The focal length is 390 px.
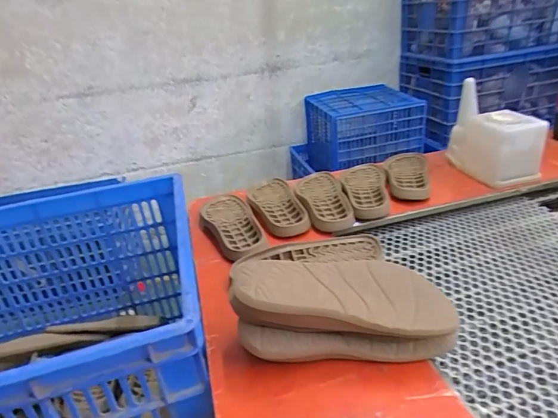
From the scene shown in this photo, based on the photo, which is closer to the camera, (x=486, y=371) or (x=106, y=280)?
(x=486, y=371)

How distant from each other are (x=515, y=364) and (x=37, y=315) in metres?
0.847

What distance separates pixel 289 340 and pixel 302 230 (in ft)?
0.875

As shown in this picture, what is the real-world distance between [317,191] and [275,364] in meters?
0.446

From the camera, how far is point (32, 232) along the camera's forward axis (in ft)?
2.459

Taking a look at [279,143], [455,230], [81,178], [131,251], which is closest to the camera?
[455,230]

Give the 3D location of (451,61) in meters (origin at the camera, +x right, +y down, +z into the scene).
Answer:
(0.843, -0.721, 1.910)

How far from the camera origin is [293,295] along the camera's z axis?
15.66 inches

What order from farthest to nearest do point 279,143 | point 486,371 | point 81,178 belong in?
1. point 279,143
2. point 81,178
3. point 486,371

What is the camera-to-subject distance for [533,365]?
0.463 metres

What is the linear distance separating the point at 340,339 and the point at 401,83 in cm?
224.2

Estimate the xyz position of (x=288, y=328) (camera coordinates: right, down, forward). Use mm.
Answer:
(10, 126, 413)

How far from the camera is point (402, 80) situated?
7.681 ft

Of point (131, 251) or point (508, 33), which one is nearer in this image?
point (131, 251)

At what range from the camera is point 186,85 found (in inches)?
72.45

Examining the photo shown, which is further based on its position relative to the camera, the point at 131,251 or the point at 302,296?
the point at 131,251

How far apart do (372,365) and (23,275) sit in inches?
27.18

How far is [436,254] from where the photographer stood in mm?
681

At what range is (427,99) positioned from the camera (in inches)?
75.70

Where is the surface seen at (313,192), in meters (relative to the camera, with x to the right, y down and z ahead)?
(0.073, -0.034, 0.821)

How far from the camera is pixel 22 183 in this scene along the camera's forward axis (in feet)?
6.059

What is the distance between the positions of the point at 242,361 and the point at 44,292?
540 mm

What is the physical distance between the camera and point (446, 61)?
6.277 feet
